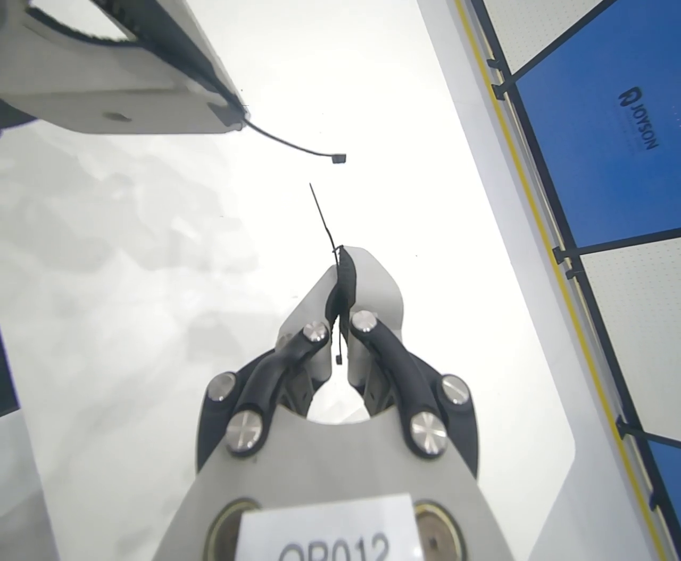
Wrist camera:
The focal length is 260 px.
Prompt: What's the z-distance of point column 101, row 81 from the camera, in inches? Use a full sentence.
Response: From the lens, point column 101, row 81 is about 2.9 in away.

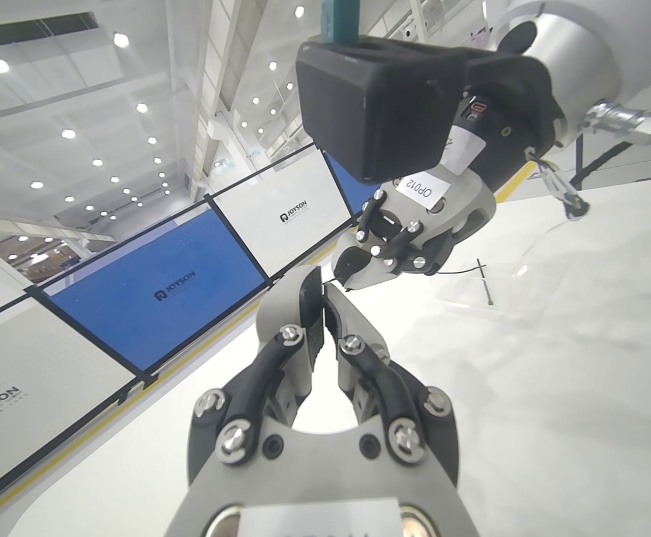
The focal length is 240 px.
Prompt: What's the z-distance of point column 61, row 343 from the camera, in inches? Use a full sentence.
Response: From the lens, point column 61, row 343 is about 78.8 in away.

